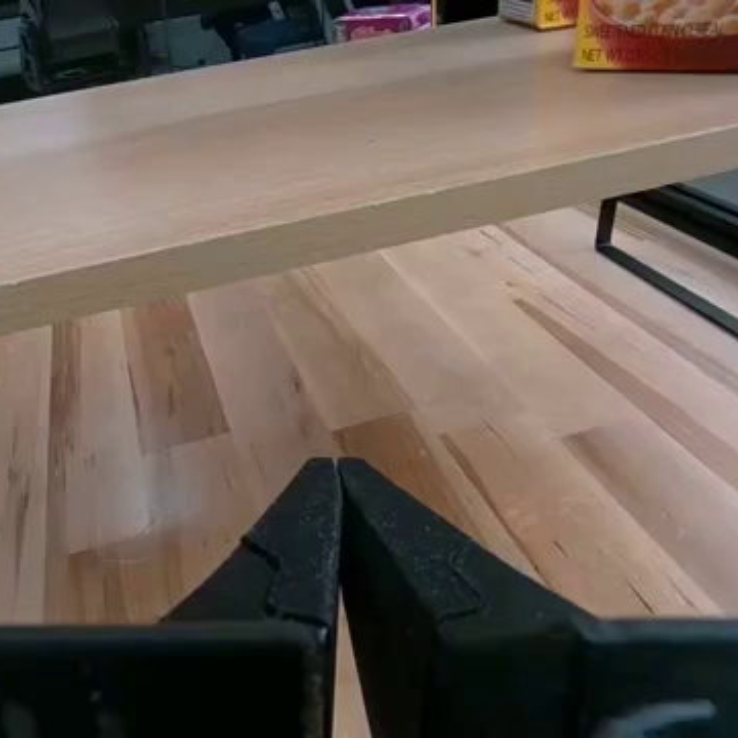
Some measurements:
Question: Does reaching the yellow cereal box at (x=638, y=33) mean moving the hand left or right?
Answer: right

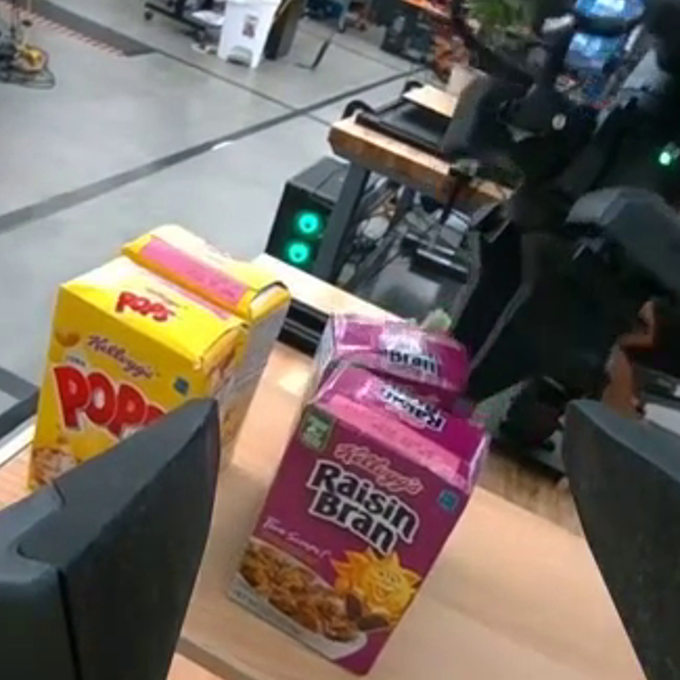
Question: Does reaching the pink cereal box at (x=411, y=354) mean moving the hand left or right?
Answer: right

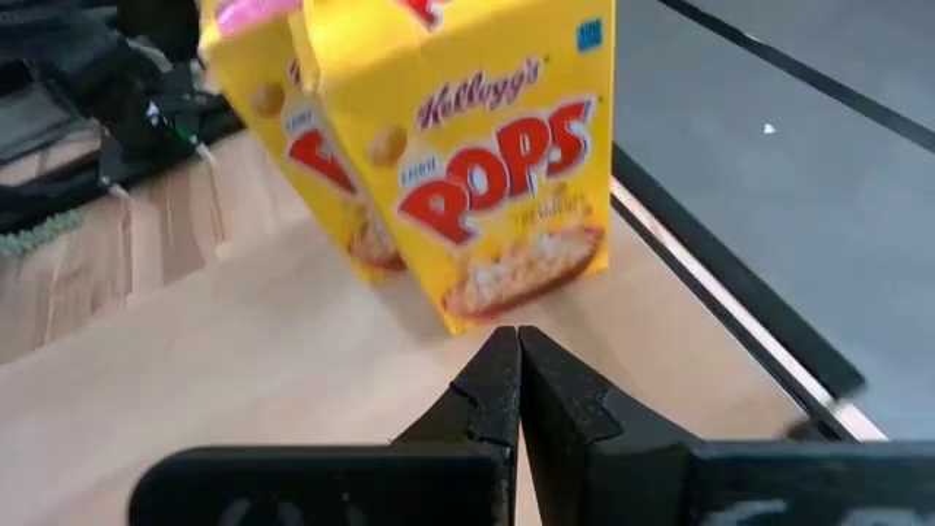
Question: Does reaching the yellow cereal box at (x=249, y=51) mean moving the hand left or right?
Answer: left

